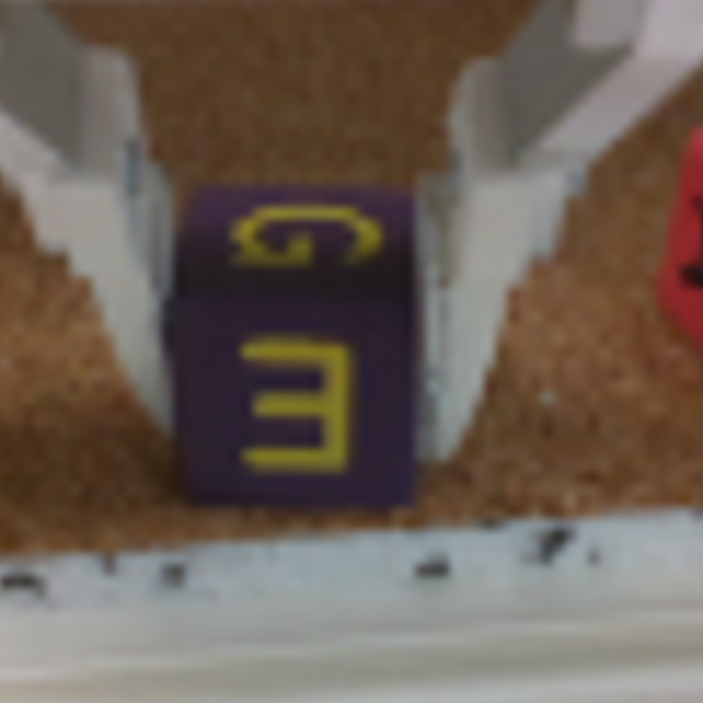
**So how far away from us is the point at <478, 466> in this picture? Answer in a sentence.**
I'd say 19.1 centimetres.

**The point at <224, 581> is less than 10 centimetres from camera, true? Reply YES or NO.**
NO

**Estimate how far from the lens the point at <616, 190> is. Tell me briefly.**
About 28.4 centimetres from the camera.

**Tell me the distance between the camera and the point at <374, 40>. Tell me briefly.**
37.7 centimetres from the camera.

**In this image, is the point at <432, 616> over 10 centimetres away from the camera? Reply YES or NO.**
YES

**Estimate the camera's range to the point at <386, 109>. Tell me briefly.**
Around 32.6 centimetres.

